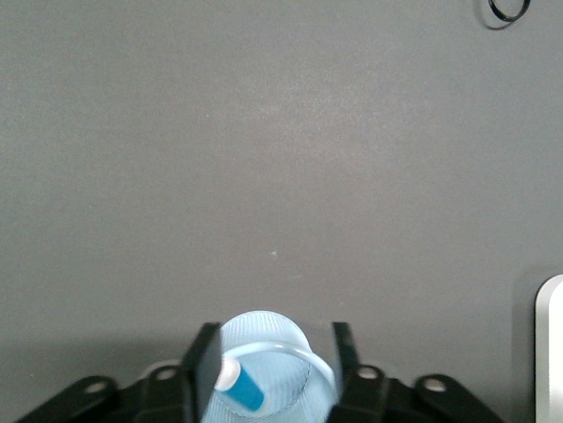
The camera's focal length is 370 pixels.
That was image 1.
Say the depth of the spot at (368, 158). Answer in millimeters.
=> Approximately 295 mm
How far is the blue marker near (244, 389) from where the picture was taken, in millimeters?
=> Approximately 193 mm
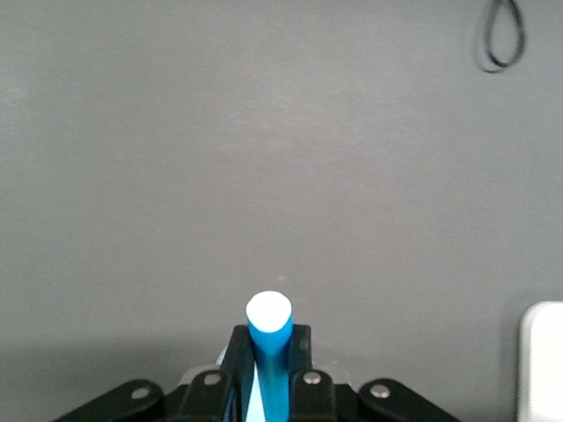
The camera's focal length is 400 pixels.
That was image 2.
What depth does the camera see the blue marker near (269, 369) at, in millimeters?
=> Approximately 154 mm
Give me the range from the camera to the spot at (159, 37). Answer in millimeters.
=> Approximately 324 mm
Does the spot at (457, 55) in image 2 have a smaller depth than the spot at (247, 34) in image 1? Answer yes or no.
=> No
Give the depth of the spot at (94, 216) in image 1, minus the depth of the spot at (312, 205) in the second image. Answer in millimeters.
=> -69 mm
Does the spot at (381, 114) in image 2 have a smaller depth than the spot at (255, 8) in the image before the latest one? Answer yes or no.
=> No
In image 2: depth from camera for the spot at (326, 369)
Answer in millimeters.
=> Approximately 331 mm
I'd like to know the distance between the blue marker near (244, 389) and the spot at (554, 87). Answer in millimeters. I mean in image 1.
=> Approximately 352 mm
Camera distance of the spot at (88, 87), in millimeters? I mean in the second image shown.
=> Approximately 315 mm
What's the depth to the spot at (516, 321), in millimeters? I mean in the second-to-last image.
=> Approximately 307 mm
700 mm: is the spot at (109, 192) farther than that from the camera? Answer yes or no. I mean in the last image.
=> No
